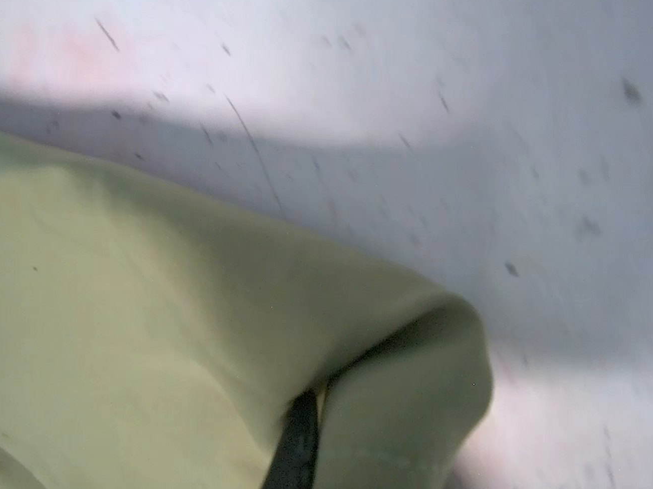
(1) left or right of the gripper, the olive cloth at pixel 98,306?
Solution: left
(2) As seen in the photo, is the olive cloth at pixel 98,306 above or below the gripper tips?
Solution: above
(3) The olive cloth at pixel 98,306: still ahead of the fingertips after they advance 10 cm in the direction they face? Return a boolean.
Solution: false
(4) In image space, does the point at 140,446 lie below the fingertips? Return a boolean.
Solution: true
